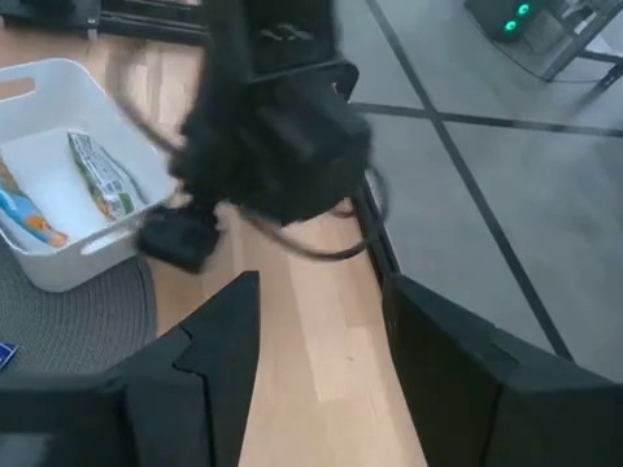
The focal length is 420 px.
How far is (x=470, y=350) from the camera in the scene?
68mm

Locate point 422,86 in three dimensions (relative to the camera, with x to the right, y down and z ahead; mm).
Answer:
(644, -862, 2491)

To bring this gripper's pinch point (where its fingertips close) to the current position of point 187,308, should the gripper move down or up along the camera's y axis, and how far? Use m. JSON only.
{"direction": "down", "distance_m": 0.052}

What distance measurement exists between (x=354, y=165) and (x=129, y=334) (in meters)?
0.244

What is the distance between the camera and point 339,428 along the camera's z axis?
0.373 metres

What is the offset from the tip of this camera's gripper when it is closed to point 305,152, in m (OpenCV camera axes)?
(-0.006, -0.063, 0.126)

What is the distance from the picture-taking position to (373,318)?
1.469 ft

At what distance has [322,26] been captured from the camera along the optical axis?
10.17 inches

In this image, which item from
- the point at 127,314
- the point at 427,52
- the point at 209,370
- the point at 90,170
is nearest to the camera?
the point at 209,370

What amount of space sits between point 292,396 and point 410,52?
2714 mm

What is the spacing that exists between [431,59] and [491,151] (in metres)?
0.794

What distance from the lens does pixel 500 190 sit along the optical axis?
2166 millimetres

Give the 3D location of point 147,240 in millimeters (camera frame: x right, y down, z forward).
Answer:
(-116, 5, 288)

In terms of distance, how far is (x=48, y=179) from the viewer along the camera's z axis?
0.399 meters

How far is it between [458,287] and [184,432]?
176.9 cm

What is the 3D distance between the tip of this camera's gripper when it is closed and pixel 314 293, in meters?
0.334

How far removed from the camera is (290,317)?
416 millimetres

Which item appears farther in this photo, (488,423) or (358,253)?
(358,253)

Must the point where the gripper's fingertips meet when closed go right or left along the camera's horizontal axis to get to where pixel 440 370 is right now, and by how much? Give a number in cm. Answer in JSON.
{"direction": "right", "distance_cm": 2.1}

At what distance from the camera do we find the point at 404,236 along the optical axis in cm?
175.6

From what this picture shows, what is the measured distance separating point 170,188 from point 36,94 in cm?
16.2

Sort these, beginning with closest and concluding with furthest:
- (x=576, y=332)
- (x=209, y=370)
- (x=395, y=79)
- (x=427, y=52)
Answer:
(x=209, y=370) < (x=576, y=332) < (x=395, y=79) < (x=427, y=52)

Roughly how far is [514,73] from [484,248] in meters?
1.714

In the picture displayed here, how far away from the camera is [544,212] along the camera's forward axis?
2184 mm

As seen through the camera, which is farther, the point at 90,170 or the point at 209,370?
the point at 90,170

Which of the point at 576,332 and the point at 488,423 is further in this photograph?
the point at 576,332

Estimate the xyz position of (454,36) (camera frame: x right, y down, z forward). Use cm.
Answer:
(100.6, -138.7, 300.9)
